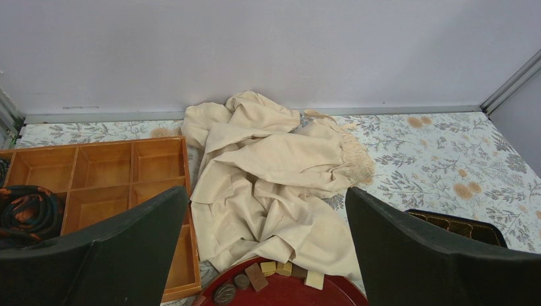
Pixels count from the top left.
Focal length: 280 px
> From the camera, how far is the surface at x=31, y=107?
53.3 centimeters.
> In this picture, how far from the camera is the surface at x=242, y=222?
44.6 centimeters.
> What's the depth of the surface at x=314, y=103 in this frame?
68.3 centimeters.
